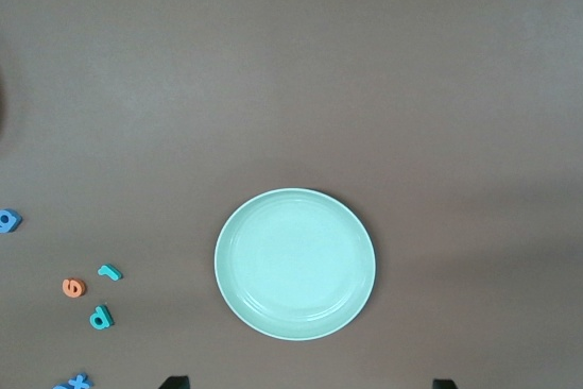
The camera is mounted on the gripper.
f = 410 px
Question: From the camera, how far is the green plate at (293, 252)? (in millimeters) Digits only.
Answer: 526

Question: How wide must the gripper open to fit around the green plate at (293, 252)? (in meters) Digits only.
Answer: 0.200

